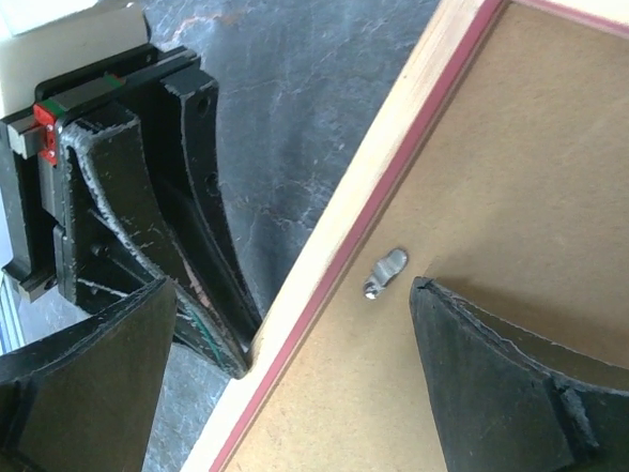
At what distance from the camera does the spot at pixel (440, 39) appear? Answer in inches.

5.7

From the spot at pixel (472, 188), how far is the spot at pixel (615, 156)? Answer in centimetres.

3.8

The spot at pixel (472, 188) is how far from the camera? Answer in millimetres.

144

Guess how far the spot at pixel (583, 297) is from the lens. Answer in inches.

4.8

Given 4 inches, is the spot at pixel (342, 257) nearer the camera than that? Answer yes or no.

no

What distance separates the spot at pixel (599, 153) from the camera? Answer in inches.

4.8

